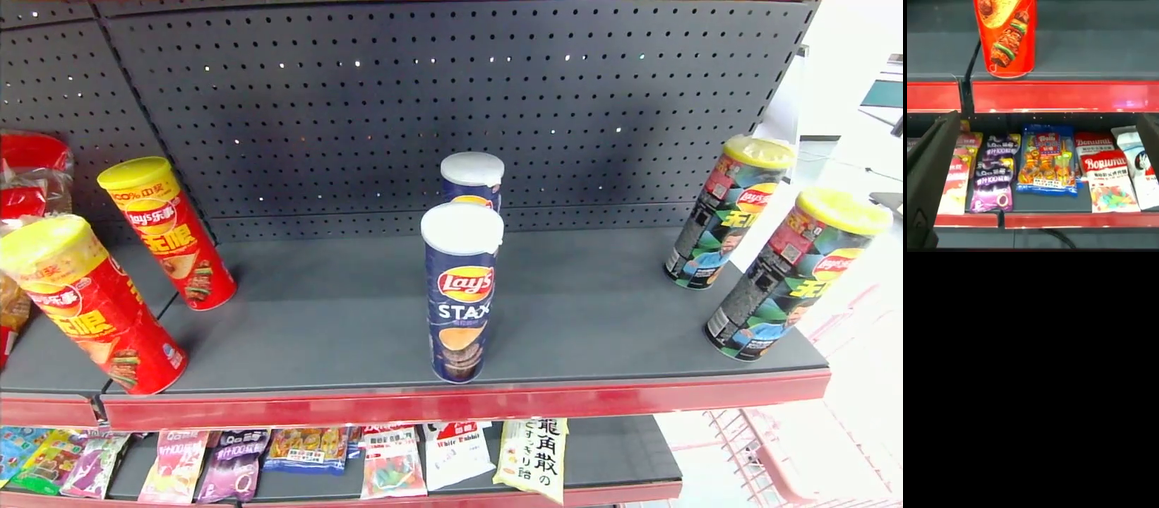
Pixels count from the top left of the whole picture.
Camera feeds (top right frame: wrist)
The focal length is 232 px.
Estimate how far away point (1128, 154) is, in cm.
65.3
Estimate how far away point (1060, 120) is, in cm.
75.0
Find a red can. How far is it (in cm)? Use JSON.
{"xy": [1005, 35], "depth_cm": 24.8}
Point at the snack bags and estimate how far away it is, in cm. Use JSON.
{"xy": [1047, 161], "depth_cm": 65.3}
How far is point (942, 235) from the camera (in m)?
0.907
